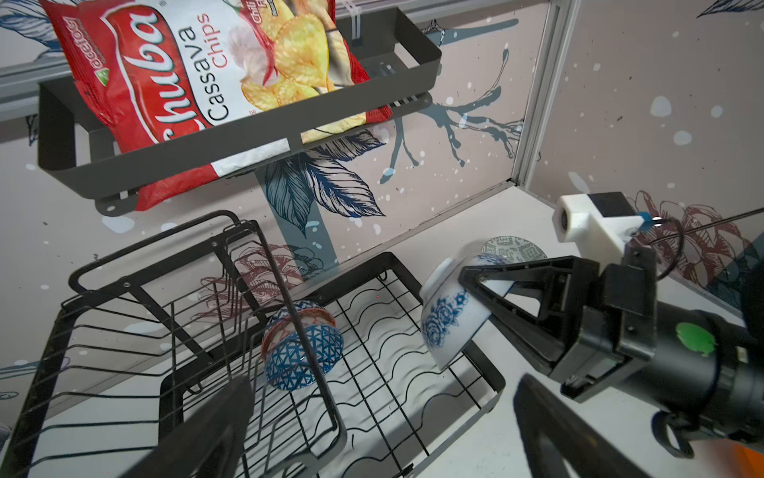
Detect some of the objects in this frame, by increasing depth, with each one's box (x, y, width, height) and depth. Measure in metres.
- red chips bag: [41, 0, 350, 211]; 0.254 m
- blue patterned bowl: [265, 325, 78, 66]; 0.375 m
- black metal dish rack: [38, 8, 403, 208]; 0.401 m

